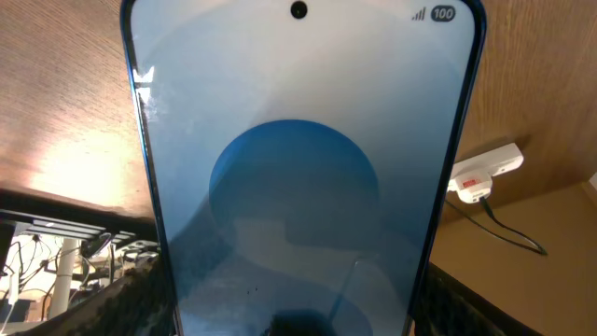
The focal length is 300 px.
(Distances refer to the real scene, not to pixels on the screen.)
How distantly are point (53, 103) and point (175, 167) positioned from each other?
239 mm

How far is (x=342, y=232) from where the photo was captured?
81 mm

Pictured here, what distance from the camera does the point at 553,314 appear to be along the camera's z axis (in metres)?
0.666

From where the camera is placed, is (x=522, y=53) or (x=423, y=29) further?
(x=522, y=53)

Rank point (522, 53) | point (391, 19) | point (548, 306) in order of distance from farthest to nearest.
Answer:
point (548, 306), point (522, 53), point (391, 19)

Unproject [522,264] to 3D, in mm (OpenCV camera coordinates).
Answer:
(542, 232, 725)

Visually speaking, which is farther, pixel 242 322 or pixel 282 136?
pixel 242 322

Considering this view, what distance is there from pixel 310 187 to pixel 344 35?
36 mm

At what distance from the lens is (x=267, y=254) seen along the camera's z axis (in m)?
0.085

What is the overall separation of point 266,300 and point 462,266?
0.842m

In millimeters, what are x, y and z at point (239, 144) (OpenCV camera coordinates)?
(-14, -6, 73)

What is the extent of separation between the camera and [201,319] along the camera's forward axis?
93 mm

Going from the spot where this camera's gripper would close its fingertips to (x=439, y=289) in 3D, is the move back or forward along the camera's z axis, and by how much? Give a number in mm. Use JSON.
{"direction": "back", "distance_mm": 20}

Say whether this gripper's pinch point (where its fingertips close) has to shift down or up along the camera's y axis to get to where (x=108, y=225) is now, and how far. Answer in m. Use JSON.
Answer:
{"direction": "down", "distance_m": 0.049}

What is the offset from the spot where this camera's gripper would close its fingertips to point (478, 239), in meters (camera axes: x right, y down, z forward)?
(0.472, 0.152, 0.695)

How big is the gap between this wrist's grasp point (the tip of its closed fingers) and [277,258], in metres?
0.014

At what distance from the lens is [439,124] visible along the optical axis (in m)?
0.068

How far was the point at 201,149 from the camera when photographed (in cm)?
7.4

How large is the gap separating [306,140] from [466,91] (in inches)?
1.46

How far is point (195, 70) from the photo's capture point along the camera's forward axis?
0.221 feet

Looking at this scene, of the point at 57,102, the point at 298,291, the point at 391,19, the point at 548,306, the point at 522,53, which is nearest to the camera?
the point at 391,19

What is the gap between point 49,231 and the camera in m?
0.404

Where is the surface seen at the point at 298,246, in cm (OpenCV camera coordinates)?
(0.0, 2.1, 8.3)

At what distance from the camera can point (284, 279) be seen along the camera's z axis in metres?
0.087

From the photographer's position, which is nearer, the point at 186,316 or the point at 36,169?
the point at 186,316

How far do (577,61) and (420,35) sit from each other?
0.383 meters

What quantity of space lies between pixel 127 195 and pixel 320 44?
39.8 centimetres
